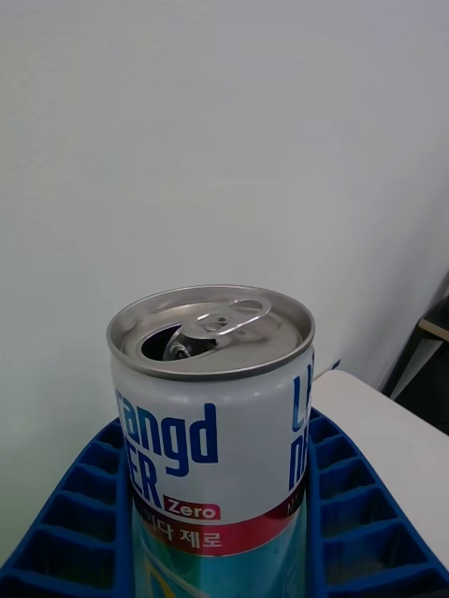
nearest pick (the point at (233, 217), the point at (96, 13)): The point at (96, 13).
lens-to-point at (258, 88) distance: 25 cm.
depth at the point at (72, 321): 23 cm.
depth at the point at (222, 138): 25 cm.
the point at (43, 55) distance to camera: 16 cm.
the point at (295, 132) z-depth: 30 cm.
spatial distance the point at (222, 138) to the point at (258, 88): 4 cm.
range the point at (72, 321) to the point at (233, 217): 15 cm.
